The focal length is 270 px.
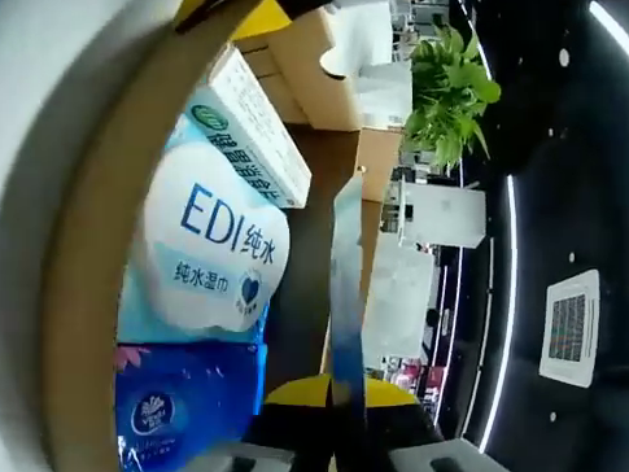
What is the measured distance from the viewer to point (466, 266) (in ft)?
16.267

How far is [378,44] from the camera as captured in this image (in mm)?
826

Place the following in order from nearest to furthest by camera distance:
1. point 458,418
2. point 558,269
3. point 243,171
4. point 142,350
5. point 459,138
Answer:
point 142,350
point 243,171
point 459,138
point 558,269
point 458,418

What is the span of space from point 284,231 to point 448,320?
5.724 metres

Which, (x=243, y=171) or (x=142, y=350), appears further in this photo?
(x=243, y=171)

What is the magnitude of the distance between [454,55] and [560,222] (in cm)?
292.5

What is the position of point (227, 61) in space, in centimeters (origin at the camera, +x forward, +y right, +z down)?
(9.7, -3.8, -7.6)

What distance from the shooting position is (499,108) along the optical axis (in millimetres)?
3794

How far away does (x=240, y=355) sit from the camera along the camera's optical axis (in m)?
0.147

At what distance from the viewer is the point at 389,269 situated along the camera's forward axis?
3.630ft

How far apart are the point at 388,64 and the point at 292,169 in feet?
1.965

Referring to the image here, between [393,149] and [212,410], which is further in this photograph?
[393,149]

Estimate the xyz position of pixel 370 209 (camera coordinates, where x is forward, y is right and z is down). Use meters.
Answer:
(0.374, 0.077, -0.037)

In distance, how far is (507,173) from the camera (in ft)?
12.422

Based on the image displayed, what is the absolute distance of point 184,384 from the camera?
97mm

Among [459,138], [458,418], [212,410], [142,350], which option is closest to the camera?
[142,350]

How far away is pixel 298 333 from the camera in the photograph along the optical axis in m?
0.187

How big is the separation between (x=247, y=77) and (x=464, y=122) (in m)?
0.607

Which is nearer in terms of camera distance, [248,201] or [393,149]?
[248,201]

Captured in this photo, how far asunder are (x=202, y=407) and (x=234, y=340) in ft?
0.147

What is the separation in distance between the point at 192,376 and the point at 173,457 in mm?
43

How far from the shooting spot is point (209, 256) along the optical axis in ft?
0.357

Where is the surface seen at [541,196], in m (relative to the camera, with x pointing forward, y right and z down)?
(2.609, 2.908, -0.578)
